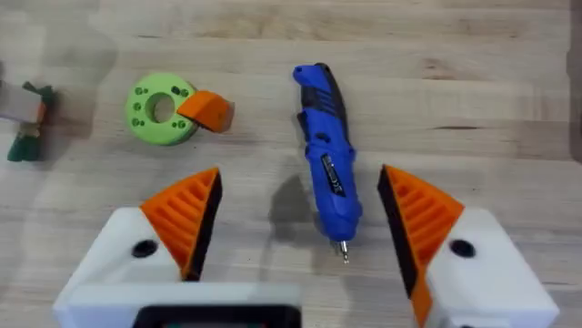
Compute the norm of the vector from the spot at pixel (x=510, y=92) to the wedge located at (x=207, y=109). Answer: 35.1 centimeters
Compute the norm of the vector from the spot at pixel (x=358, y=172) to the spot at pixel (x=19, y=87). Answer: 40.6 centimeters
Compute the norm of the vector from the spot at pixel (x=362, y=37) to the spot at pixel (x=374, y=195). Answer: 19.5 centimeters
Compute the norm of the vector from the spot at pixel (x=235, y=69) to the spot at pixel (x=75, y=156). Answer: 23.1 centimeters
how about the spot at pixel (x=510, y=92), is it farther than 90 centimeters from the camera Answer: No
